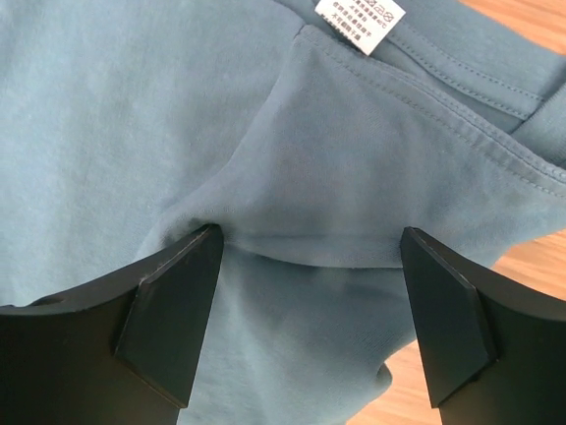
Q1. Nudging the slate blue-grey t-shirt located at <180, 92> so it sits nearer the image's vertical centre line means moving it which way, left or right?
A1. Right

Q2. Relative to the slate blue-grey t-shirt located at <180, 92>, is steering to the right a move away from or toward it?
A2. Away from

